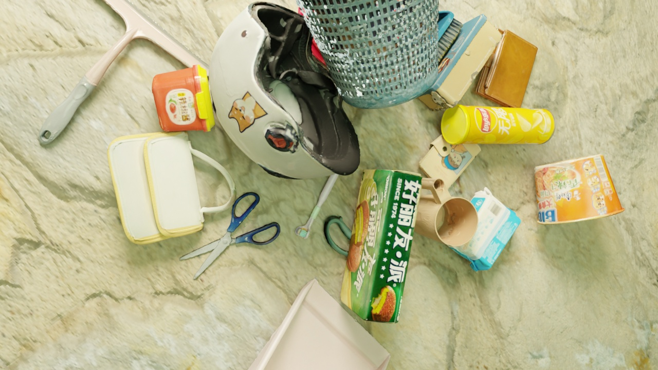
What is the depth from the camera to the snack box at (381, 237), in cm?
77.8
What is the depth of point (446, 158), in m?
0.87
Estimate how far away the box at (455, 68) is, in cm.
84.0
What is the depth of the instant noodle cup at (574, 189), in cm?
90.0
